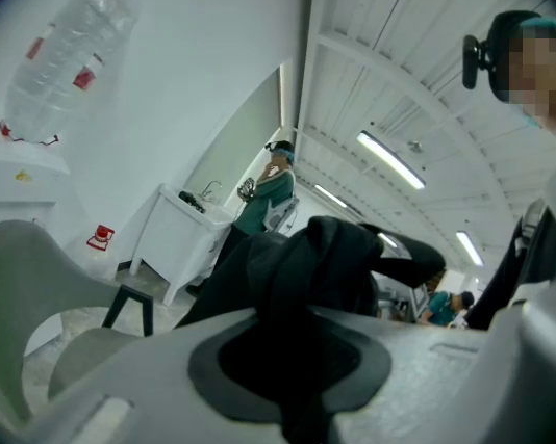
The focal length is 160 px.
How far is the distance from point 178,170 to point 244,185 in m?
0.63

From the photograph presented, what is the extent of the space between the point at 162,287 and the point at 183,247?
54.1 centimetres

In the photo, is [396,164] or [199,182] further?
[396,164]

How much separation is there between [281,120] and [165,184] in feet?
8.19

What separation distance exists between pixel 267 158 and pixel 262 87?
5.691ft

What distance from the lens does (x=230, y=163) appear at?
208.3 centimetres

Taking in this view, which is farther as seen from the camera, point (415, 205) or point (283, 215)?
point (415, 205)

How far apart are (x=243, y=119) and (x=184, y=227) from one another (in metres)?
1.41

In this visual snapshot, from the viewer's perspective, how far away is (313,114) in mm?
2543

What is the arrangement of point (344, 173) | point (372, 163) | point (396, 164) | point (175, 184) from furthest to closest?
1. point (344, 173)
2. point (372, 163)
3. point (396, 164)
4. point (175, 184)

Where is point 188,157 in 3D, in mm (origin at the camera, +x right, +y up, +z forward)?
(-711, 524, 1118)

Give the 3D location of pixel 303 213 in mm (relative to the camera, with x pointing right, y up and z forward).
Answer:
(850, 281, 5177)

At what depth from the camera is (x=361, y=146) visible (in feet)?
8.27

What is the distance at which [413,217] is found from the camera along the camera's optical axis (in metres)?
2.98

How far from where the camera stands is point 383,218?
15.450 ft

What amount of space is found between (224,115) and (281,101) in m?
1.51

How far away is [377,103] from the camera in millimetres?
1537

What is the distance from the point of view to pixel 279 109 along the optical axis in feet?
7.72

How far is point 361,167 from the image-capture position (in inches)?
115.31

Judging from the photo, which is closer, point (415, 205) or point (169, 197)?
point (169, 197)

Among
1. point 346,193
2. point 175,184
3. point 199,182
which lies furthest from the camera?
point 346,193

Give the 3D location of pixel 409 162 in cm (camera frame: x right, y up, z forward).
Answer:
(211.2, 97.8, 201.6)

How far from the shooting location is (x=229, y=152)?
6.108 feet
